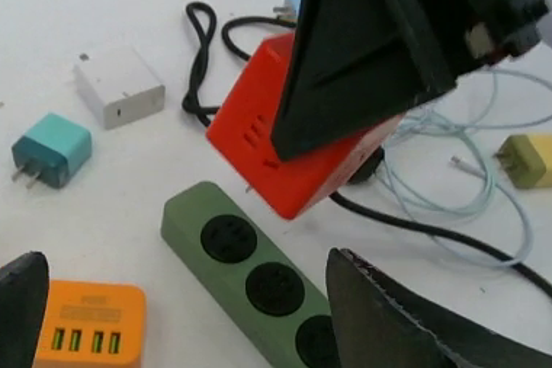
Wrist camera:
<question>If a laser pointer held at the red cube adapter seen at column 295, row 184 put its dot on the teal USB plug seen at column 54, row 147, in which direction across the image was it shining, left or right?</question>
<answer>left</answer>
<question>Suppose the lens is sharp at the distance of the teal USB plug seen at column 54, row 147. Is the red cube adapter seen at column 295, row 184 blurry from being behind the focus or in front of the focus?</question>
<answer>in front of the focus</answer>
<question>For someone opposite the camera, to bring the red cube adapter seen at column 295, row 184 closer to the orange USB strip seen at column 92, row 332, should I say move it to your right or left?</question>
<answer>right</answer>
<question>Counting pixel columns from the left edge, does the orange USB strip seen at column 92, row 332 come before the middle column?</question>
<answer>yes</answer>
